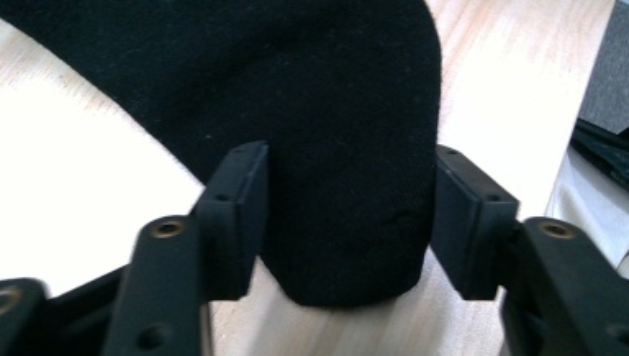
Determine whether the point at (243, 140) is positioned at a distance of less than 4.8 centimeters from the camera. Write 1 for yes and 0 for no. 0
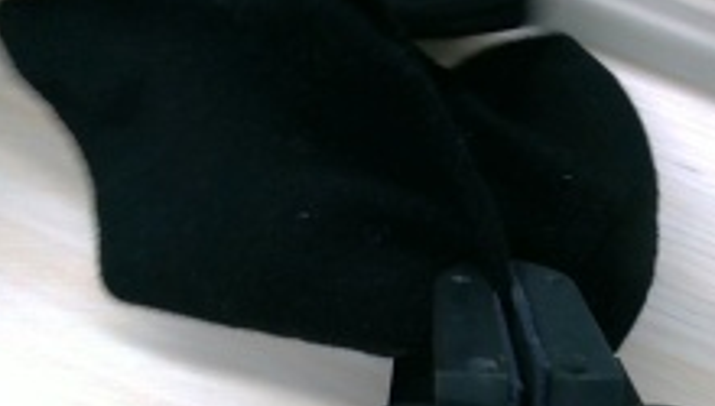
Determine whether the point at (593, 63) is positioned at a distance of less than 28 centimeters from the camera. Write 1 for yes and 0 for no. 1
